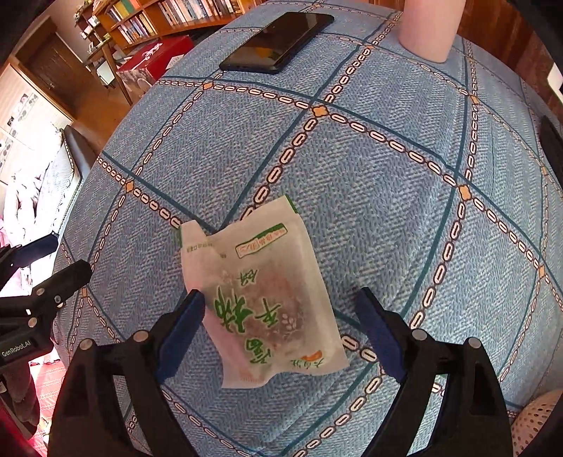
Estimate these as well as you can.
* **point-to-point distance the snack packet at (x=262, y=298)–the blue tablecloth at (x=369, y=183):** 94 mm
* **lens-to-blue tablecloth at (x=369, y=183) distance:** 126 mm
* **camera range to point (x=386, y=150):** 128 mm
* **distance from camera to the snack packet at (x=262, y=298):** 101 mm
